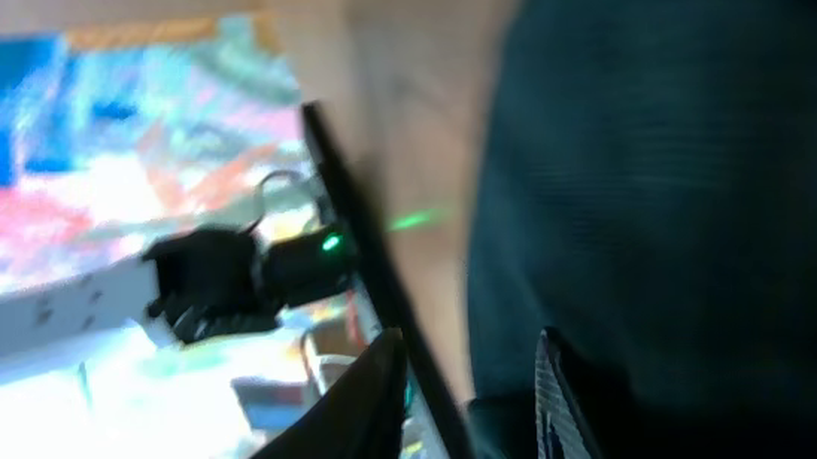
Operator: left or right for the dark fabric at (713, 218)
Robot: Right.
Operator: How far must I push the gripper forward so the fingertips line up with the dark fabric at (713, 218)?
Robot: 1.3 cm.
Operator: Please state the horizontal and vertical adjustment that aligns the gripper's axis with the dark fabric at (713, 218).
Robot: Right 4.8 cm and up 2.6 cm.
